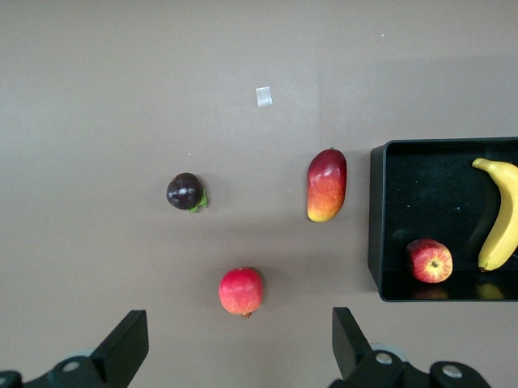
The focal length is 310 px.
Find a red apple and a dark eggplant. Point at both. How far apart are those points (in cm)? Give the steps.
Red apple: at (429, 259), depth ≈ 49.5 cm
Dark eggplant: at (186, 190), depth ≈ 50.9 cm
Offset in the image plane ≈ 40.3 cm
Depth offset = 50.9 − 49.5 = 1.4 cm
Distance = √(offset in the image plane² + depth offset²) = √(40.3² + 1.4²) = 40.3 cm
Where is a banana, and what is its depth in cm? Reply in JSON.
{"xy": [498, 246], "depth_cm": 51.5}
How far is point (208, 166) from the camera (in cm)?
55.1
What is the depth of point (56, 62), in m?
0.54
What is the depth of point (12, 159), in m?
0.57
